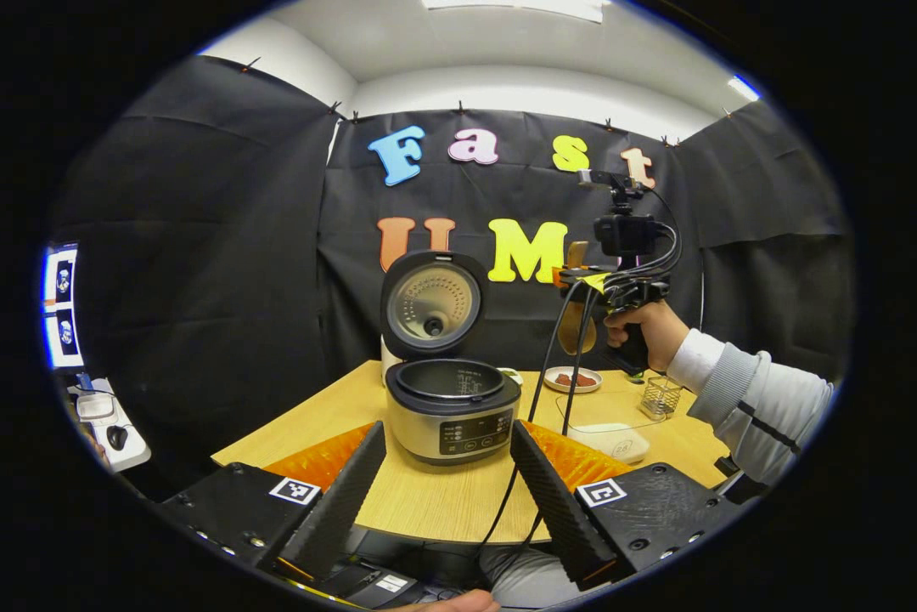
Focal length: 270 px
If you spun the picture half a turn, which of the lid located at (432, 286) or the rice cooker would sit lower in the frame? The lid
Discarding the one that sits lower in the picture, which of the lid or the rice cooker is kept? The lid
